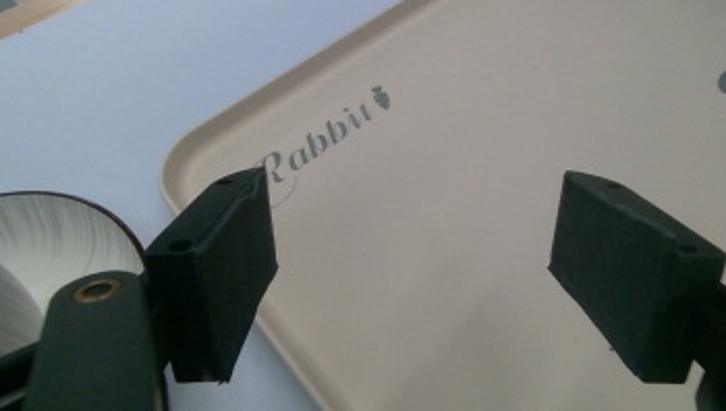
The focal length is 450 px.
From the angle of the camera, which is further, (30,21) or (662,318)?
(30,21)

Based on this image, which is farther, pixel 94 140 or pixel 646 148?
pixel 94 140

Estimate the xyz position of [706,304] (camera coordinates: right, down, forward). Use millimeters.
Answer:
(58, 17, 72)

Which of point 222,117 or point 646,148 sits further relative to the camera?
point 222,117

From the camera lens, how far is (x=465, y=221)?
20.3 cm

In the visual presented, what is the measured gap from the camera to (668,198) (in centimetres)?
19.4

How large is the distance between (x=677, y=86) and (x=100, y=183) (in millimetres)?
315

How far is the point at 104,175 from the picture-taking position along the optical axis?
254 mm

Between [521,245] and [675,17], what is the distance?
0.192m

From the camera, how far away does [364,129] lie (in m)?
0.245

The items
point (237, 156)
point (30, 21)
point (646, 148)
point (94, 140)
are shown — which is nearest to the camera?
point (646, 148)

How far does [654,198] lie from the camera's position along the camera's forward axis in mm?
195

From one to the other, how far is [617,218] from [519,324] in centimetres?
9.8

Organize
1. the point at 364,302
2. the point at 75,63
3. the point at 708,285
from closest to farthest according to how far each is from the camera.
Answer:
the point at 708,285 → the point at 364,302 → the point at 75,63

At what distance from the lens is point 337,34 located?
30.3 centimetres

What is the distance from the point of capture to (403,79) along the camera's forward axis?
0.263 m

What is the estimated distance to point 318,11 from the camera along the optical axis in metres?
0.322

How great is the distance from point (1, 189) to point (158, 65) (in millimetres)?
118

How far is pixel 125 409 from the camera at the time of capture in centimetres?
5.2

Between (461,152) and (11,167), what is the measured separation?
0.838 ft

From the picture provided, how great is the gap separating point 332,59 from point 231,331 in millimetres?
223

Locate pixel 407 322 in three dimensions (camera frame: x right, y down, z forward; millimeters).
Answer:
(18, 47, 179)

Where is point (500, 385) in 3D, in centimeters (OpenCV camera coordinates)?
(5.0, 6.5, 16.1)
